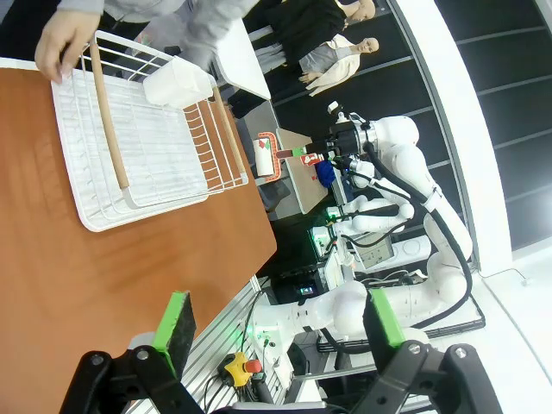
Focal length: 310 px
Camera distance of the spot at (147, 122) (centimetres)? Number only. 67.4
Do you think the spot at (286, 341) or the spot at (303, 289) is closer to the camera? spot at (286, 341)
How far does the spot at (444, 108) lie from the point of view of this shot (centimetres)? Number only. 300.1
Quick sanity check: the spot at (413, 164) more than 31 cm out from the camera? Yes
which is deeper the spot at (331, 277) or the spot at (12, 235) spot at (331, 277)
